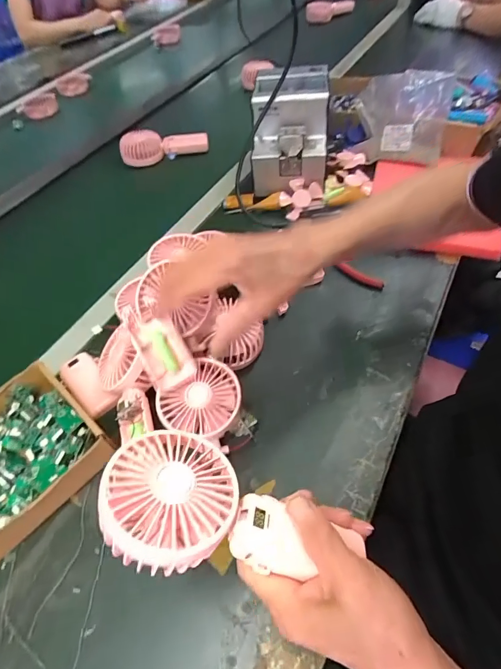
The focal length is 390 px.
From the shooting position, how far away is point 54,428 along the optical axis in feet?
1.382

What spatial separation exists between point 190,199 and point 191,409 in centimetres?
82.6

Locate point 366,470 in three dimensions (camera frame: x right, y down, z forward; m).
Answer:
(0.118, 0.137, 0.393)

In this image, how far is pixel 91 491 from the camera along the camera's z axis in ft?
1.296

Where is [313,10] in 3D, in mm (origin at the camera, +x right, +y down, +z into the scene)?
(187, -959, 1151)

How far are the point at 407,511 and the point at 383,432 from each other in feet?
0.332

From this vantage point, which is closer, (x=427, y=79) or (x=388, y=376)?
(x=388, y=376)

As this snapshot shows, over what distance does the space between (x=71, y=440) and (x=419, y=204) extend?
1.421ft

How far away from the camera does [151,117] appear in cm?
101.3

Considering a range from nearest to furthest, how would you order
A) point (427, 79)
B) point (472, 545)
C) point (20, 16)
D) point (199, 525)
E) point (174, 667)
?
point (199, 525), point (174, 667), point (472, 545), point (427, 79), point (20, 16)

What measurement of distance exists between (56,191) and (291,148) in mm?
528

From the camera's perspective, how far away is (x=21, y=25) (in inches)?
53.04

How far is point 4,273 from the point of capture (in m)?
0.832

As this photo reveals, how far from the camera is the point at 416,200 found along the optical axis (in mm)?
388

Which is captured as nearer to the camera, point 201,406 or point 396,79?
point 201,406

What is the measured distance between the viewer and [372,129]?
0.729 meters

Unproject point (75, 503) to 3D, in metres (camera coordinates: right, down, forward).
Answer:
(-0.178, 0.172, 0.394)

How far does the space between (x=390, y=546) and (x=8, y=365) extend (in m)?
0.828

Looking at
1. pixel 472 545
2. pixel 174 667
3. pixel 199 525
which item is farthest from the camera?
pixel 472 545

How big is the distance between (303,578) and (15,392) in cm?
36.6

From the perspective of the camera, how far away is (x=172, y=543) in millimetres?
228

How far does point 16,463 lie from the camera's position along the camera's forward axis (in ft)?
1.359

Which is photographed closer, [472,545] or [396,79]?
[472,545]
